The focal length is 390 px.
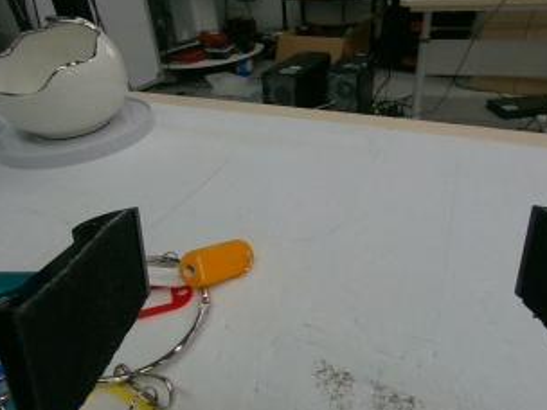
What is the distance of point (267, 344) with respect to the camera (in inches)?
7.89

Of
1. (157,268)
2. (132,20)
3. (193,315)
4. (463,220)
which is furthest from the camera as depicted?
(132,20)

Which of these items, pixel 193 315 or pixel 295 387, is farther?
pixel 193 315

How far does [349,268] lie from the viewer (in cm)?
24.1

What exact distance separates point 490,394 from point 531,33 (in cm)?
203.8

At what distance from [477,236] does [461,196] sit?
4.8 centimetres

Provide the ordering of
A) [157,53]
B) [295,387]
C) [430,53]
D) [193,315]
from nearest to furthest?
[295,387], [193,315], [430,53], [157,53]

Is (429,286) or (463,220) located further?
(463,220)

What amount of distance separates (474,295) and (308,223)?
11.6 centimetres

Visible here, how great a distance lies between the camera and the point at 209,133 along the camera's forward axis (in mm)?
427

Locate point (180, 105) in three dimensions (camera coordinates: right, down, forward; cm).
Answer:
(-11.9, -12.8, 50.9)

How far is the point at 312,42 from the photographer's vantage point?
2.43 meters

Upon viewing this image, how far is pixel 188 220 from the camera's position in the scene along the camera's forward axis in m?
0.30

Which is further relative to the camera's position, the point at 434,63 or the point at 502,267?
the point at 434,63

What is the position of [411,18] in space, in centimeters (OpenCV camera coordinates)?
(89.4, -120.8, 249.2)

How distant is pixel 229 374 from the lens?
0.19 metres

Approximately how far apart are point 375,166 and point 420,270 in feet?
0.43

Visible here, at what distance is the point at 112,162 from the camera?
0.39 metres

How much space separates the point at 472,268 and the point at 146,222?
0.750 ft

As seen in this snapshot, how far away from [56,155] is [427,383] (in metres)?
0.38

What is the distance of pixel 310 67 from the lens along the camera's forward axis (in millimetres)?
1692

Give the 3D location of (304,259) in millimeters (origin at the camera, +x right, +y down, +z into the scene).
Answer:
(20, 35, 250)

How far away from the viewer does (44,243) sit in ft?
0.95
